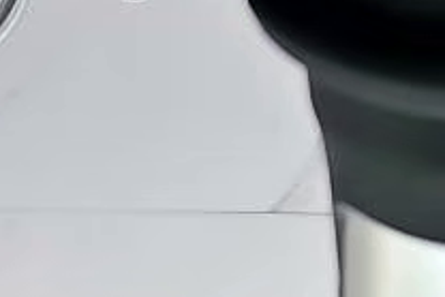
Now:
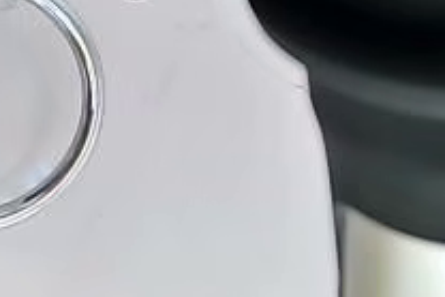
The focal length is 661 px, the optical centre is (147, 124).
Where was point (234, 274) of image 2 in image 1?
[147, 172]
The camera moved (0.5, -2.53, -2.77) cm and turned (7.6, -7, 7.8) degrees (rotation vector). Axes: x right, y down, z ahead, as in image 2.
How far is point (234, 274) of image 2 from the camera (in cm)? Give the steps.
Same point in image 1: (147, 172)
Lens distortion: small
Without the rotation = (147, 172) rotated by (-7.6, 7, -7.8) degrees = (242, 256)
Disparity in y = 256 - 274 = -18 px
Pixels from centre = 256 - 124 = 132 px
Depth = (focal length * move down - pixels from centre * move ahead) / disparity = (661 * (-2.53) - 132 * (-2.77)) / (-18) = (-1672.33 - (-365.64)) / (-18) = -1306.69 / (-18) = 72.6 cm
